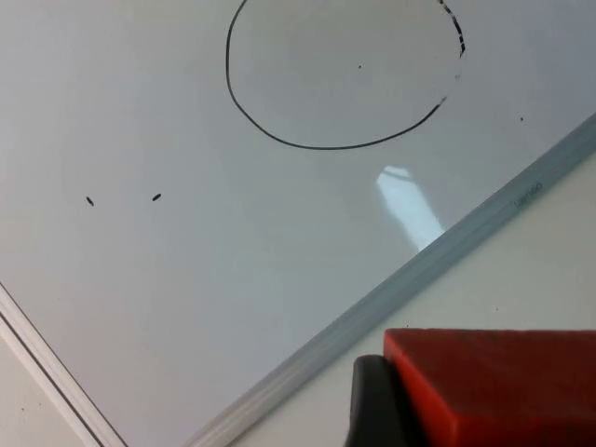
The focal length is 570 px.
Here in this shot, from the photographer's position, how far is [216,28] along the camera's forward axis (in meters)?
0.35

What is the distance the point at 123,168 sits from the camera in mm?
336

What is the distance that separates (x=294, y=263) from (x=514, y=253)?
13.8 cm

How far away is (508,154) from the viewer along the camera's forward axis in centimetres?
35.8

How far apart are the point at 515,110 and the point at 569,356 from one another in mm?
283

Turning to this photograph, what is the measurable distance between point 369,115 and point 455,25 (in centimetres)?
8.0

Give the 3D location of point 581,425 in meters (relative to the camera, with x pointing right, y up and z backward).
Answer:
(0.038, -0.026, -0.079)

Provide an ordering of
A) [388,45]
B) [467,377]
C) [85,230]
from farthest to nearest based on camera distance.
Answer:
1. [388,45]
2. [85,230]
3. [467,377]

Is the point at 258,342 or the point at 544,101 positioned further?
the point at 544,101

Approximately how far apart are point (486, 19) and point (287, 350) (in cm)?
24.0

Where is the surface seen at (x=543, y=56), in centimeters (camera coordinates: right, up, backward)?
(15.3, 11.3, -36.4)

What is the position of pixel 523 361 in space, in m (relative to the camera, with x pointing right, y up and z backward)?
(0.041, -0.024, -0.107)

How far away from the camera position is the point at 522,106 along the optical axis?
36.1 centimetres

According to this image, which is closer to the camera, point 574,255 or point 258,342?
point 258,342

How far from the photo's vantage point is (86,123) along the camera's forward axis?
1.103ft

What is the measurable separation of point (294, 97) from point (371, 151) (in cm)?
5.7

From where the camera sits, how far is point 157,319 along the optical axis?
33.1cm

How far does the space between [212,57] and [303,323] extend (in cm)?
16.8

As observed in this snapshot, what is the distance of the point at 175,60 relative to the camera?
0.34 meters

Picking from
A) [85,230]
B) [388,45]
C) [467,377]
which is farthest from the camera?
[388,45]

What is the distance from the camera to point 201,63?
344 mm

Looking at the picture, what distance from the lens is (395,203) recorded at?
34.8cm

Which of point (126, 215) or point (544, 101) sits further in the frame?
point (544, 101)
